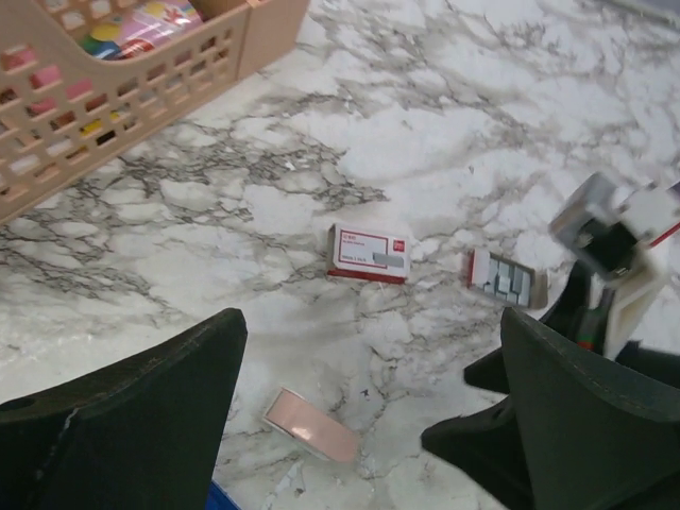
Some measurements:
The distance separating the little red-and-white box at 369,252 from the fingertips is 9 inches.
